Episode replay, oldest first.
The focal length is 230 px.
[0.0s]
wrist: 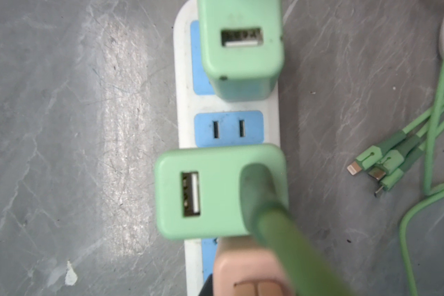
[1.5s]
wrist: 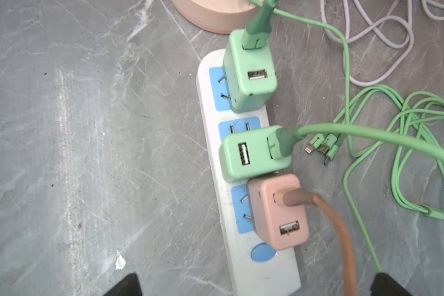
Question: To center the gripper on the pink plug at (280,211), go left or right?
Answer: right

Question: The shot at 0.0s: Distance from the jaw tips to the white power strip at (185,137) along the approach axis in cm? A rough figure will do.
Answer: 3

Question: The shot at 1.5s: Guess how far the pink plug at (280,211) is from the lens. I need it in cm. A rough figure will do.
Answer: 14

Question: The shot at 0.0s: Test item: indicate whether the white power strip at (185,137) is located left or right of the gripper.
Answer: left

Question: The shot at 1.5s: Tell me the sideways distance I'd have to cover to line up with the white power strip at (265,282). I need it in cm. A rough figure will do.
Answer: right: 1

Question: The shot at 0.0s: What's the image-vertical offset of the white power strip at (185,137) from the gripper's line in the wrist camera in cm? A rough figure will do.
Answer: up: 5

